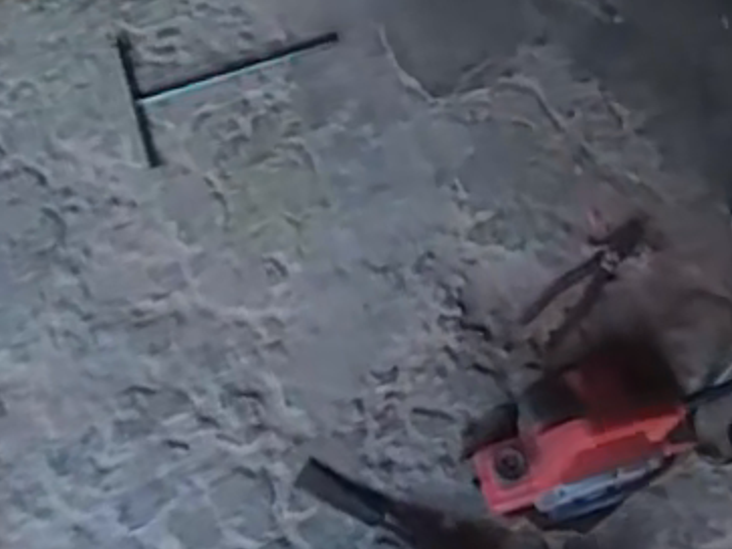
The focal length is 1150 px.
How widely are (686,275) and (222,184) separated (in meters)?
0.616

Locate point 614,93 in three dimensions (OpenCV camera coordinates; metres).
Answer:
(0.328, -0.239, 1.487)

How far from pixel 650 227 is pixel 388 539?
50.1 cm

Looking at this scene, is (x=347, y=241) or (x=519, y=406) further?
(x=347, y=241)

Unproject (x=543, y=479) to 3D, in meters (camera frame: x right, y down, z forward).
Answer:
(0.205, 0.237, 1.323)

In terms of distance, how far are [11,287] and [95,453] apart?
246 mm

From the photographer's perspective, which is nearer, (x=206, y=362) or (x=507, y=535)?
(x=507, y=535)

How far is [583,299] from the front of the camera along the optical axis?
1417 millimetres

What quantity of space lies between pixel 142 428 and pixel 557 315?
535mm

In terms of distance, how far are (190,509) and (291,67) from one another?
1.938ft

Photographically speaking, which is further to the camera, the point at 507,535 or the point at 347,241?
the point at 347,241

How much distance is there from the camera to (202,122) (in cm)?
157.1

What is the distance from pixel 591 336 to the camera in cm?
140.2

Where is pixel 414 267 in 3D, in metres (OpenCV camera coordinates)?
(0.063, -0.009, 1.480)

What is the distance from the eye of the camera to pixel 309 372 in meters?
1.468

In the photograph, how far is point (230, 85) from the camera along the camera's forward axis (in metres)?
1.584

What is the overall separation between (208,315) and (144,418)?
0.148 meters

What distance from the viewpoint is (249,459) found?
4.729 ft

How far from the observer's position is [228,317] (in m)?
1.500

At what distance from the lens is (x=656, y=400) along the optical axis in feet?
4.490

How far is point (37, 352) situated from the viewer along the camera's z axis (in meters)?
1.513
